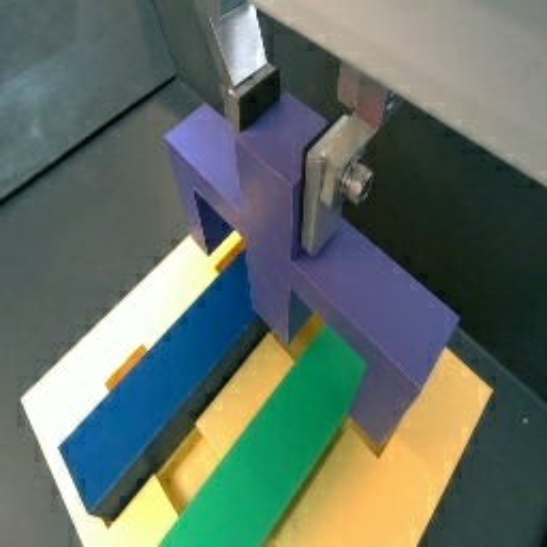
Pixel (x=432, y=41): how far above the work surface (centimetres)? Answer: It's 24.2 cm up.
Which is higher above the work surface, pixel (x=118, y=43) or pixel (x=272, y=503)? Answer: Pixel (x=272, y=503) is higher.
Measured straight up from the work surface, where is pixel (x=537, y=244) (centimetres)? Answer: It's 8.5 cm up.
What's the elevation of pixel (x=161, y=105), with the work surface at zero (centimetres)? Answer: It's 0.0 cm up.
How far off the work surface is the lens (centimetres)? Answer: It's 27.6 cm up.
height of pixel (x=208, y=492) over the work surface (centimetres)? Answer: It's 8.1 cm up.
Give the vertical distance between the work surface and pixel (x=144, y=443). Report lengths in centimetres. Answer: It's 8.1 cm up.
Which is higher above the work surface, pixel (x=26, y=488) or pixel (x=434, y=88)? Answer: Pixel (x=434, y=88) is higher.
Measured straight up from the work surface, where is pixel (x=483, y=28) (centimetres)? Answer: Its height is 24.6 cm.
